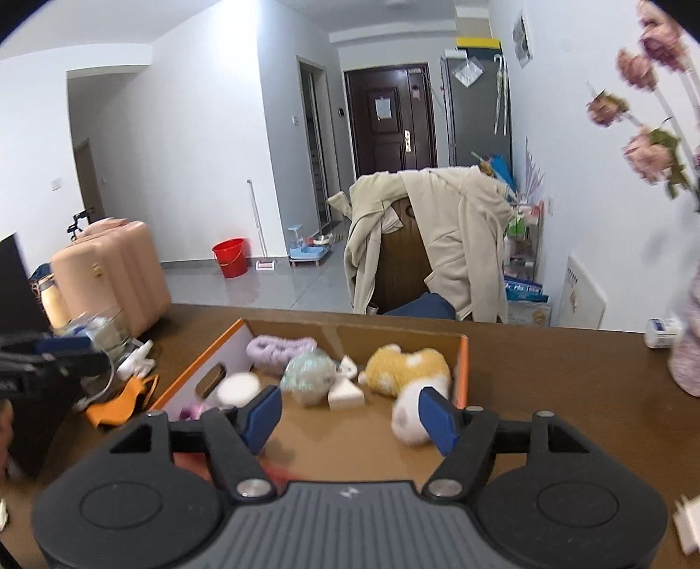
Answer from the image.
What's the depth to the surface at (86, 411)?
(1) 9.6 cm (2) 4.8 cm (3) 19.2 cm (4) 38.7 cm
(4) 38.7 cm
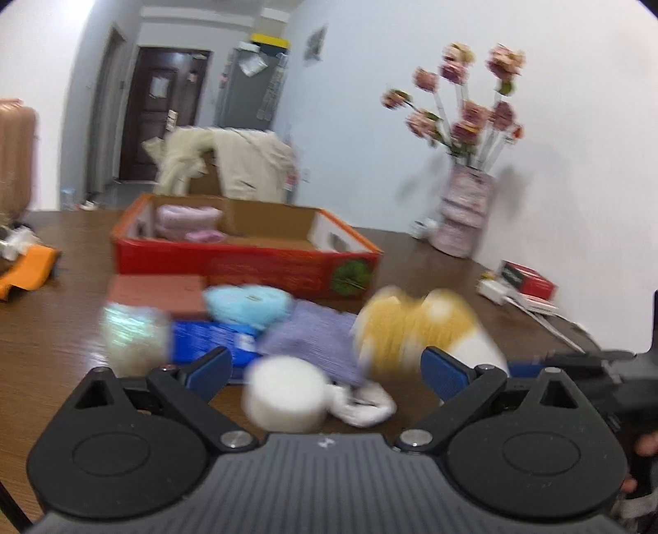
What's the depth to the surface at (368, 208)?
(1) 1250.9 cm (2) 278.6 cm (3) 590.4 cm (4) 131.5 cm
(4) 131.5 cm
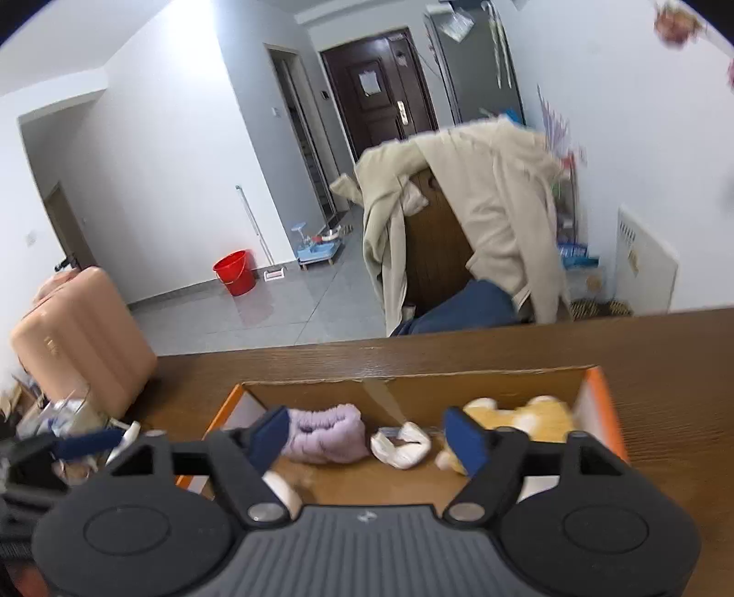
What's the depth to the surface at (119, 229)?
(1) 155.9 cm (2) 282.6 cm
(2) 282.6 cm
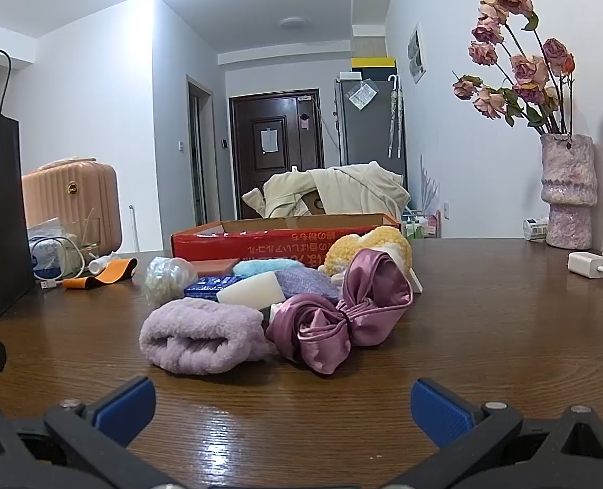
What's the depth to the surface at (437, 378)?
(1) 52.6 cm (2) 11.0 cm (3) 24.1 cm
(3) 24.1 cm
